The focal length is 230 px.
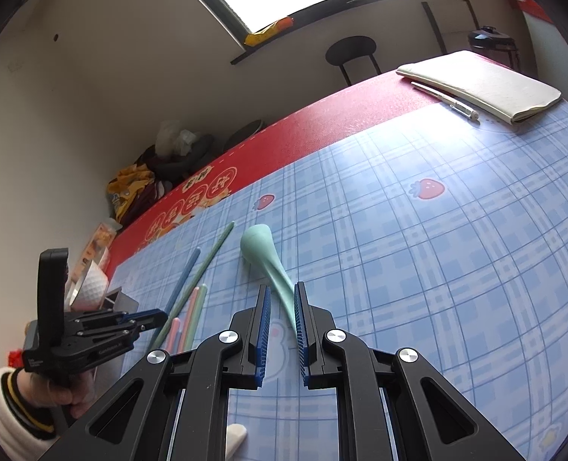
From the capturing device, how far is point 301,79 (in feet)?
3.107

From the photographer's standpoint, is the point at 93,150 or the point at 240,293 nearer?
the point at 240,293

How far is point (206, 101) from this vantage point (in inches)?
40.33

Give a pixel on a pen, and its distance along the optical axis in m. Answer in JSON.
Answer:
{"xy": [445, 100], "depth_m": 0.202}

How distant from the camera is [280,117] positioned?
108.7 cm

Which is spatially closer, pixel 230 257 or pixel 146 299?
pixel 230 257

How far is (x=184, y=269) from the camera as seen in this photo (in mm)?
278

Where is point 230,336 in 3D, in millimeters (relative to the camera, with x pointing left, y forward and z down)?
(19, 76, 38)

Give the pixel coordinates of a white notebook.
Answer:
(483, 83)

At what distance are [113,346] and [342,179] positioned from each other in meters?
0.270

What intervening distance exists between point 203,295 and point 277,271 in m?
0.095

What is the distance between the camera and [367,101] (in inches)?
12.06

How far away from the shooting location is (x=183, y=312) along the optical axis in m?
0.229

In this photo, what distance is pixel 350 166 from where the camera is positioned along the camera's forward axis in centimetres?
22.9

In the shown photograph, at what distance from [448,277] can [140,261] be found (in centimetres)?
49.0

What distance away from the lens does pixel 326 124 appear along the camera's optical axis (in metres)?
0.323

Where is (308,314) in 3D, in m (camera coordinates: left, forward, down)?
(-0.010, 0.092, 0.035)

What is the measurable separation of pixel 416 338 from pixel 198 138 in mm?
1155

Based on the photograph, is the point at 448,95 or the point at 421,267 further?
the point at 448,95
